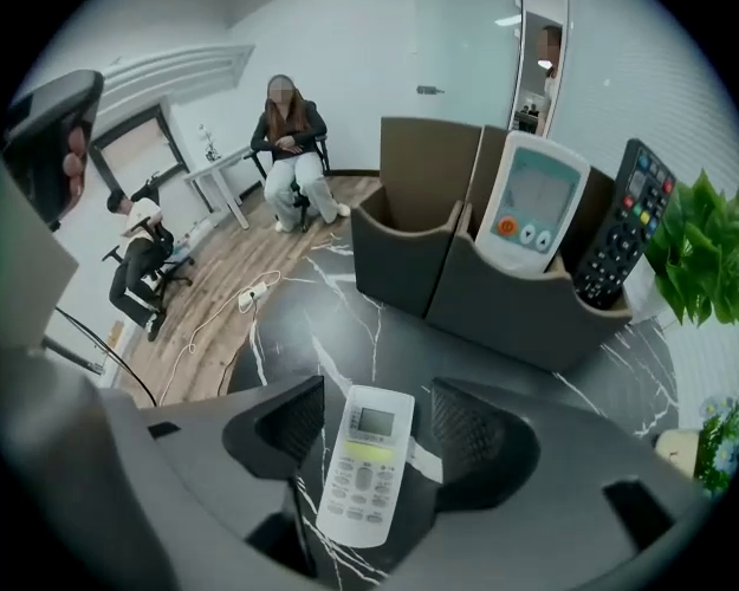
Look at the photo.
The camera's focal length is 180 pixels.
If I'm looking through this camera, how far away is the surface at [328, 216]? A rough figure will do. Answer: 1.5 m
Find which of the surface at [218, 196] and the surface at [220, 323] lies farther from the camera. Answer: The surface at [218, 196]
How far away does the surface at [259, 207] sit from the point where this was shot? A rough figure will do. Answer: 2.0 m
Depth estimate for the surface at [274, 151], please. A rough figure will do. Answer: 1.1 m
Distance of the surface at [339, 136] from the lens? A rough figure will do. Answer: 1.7 m
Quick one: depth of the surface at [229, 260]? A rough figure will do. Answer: 1.5 m
